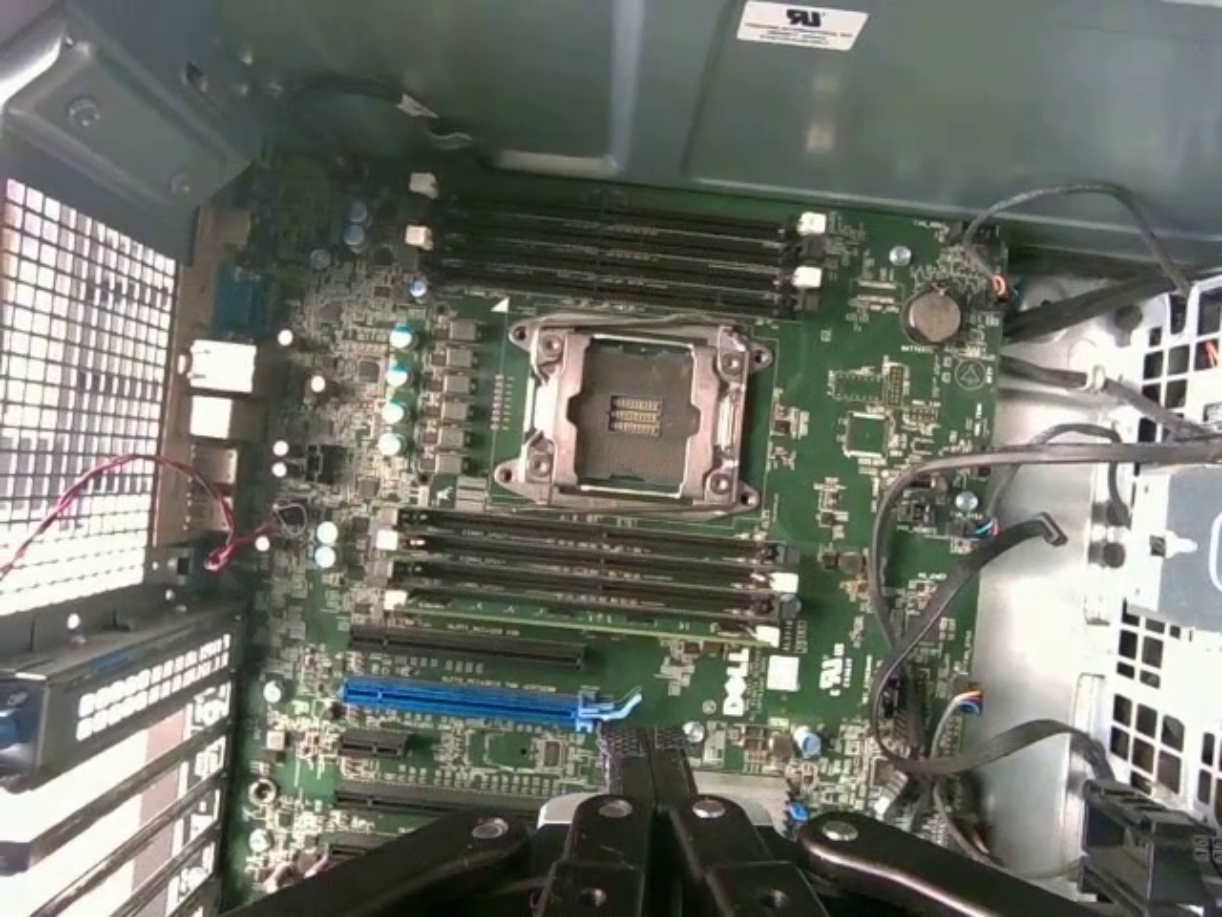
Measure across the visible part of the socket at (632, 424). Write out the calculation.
Real size ≈ 7.2 cm
Opposite edges: (627, 504), (640, 319)
Size in the image = sqrt((640 - 627)^2 + (504 - 319)^2) = 185 px
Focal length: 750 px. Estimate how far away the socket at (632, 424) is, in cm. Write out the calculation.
Distance from the camera = focal length * real size / size in the image = 750 * 7.2 / 185 = 29.2 cm
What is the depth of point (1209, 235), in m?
0.288
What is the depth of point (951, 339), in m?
0.297
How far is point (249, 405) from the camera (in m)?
0.280
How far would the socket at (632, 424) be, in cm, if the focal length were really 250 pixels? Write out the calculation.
Distance from the camera = focal length * real size / size in the image = 250 * 7.2 / 185 = 9.7 cm
